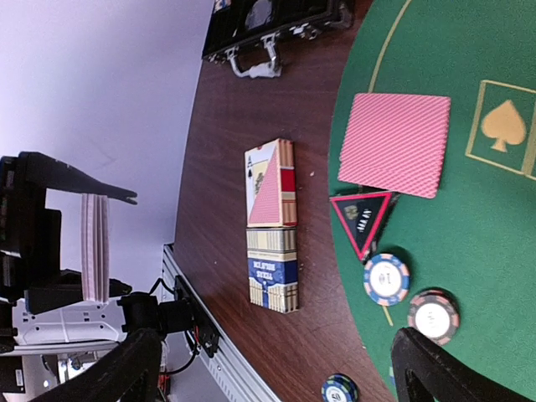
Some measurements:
The gripper's remaining advance to be level with the box at x=270, y=177 is 22.3 centimetres.
The side offset from the fingertips to the box at x=270, y=177 works out to 0.4 centimetres to the left.
